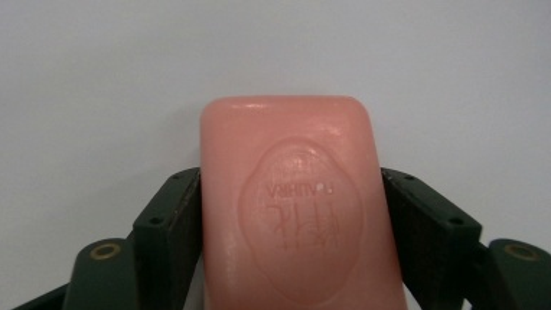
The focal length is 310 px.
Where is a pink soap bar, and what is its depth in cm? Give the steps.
Position in the image: (305, 290)
Edges: (204, 224), (389, 219)
Size in the image = √((389 - 204)² + (224 - 219)²) = 185 px
Physical size ≈ 4.9 cm
Distance from the camera = focal length × physical size / size in the image = 310 × 4.9 / 185 = 8.2 cm
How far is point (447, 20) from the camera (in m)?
0.145
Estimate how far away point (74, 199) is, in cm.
10.6
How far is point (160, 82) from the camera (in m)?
0.123
